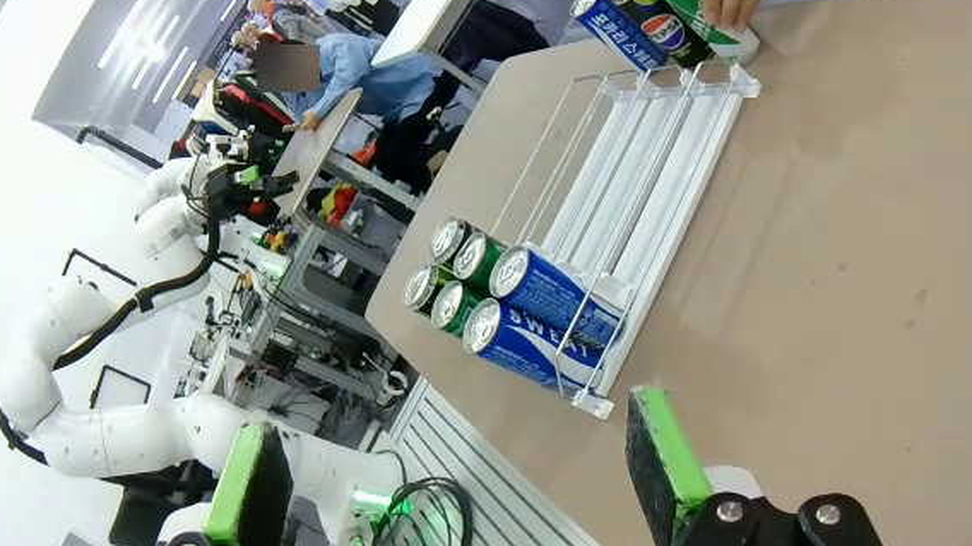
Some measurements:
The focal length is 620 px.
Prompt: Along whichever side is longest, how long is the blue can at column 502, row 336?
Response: Maybe 12.7cm.

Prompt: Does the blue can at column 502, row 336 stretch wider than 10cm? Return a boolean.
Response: False

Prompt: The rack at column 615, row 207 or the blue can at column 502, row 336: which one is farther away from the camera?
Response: The rack is more distant.

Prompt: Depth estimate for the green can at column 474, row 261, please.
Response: It's roughly 61.3cm from the lens.

